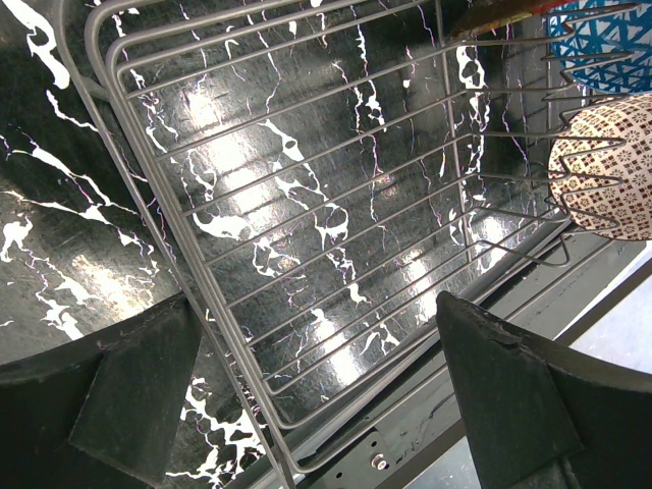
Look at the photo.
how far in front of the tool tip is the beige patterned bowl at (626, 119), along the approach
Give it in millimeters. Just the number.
210

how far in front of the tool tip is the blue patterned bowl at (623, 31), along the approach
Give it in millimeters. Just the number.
233

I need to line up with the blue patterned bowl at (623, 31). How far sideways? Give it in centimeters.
right 22

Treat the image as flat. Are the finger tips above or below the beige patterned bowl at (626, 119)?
below

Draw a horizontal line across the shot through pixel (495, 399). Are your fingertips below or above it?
above

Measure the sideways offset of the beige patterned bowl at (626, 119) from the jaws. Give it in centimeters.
right 25

